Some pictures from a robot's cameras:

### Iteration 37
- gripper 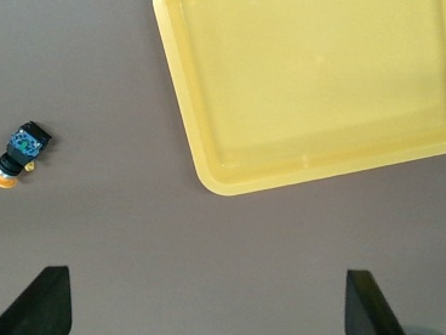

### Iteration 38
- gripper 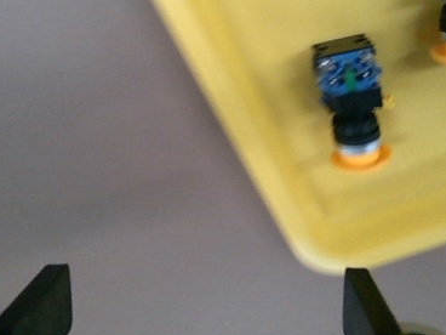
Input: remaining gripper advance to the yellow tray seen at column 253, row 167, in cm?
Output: 12.8 cm
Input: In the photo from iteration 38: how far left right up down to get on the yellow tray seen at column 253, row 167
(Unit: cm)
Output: 1.8 cm to the right; 0.9 cm up
